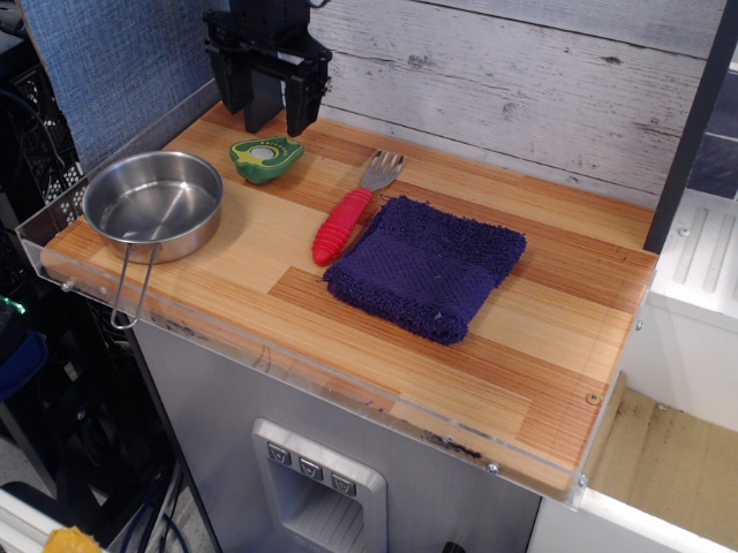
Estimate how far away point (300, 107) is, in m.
0.484
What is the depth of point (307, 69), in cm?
47.1
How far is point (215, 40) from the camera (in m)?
0.502
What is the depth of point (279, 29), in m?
0.466
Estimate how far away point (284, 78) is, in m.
0.488
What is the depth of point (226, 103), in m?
0.521
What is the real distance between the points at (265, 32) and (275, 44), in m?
0.010
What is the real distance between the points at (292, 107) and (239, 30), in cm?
6.3
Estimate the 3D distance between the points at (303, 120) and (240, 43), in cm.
7.5
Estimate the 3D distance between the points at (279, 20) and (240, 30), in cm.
3.0
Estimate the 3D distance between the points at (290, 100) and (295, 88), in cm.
1.3
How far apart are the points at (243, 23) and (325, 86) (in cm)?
6.7
